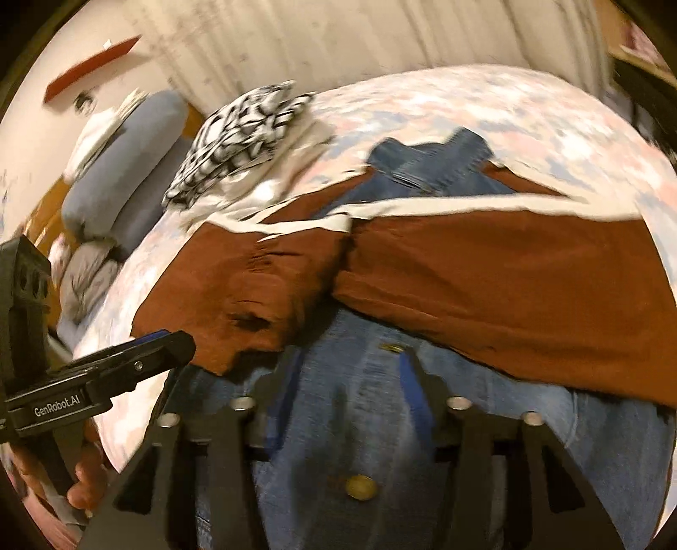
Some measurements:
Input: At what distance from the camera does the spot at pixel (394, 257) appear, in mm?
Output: 239
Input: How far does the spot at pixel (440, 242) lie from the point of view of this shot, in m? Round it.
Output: 0.23
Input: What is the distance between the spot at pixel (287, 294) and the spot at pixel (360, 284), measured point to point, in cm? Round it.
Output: 7
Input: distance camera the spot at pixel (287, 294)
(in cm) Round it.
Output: 22
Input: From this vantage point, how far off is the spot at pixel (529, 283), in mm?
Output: 183
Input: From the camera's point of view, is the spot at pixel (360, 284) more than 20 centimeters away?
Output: Yes.
